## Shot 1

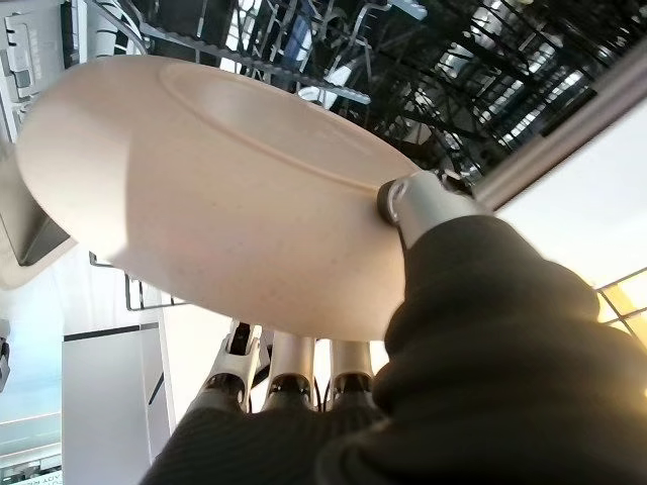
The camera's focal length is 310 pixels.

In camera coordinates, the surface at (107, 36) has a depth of 10.2 inches.
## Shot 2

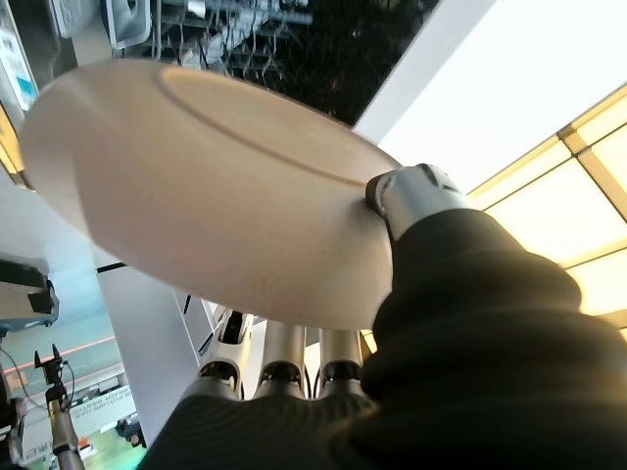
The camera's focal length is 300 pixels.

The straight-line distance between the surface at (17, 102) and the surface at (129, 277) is 76.1 inches.
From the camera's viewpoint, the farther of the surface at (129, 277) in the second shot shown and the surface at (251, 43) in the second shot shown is the surface at (129, 277) in the second shot shown.
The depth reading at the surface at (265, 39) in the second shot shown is 18.5 inches.
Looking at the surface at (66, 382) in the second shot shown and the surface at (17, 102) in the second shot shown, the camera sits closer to the surface at (17, 102) in the second shot shown.
